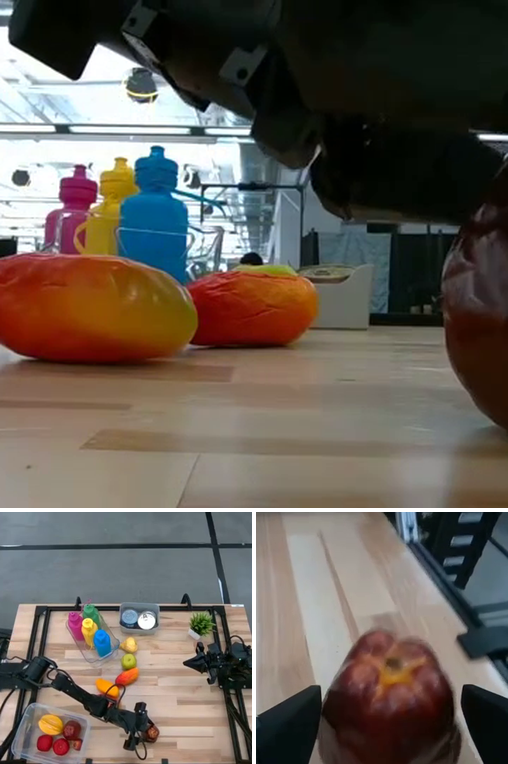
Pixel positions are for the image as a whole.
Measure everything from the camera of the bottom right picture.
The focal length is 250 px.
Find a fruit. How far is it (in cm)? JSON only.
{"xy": [390, 704], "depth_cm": 8.7}
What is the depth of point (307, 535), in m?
0.312
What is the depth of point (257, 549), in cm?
28.3
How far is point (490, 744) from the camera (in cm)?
8.6
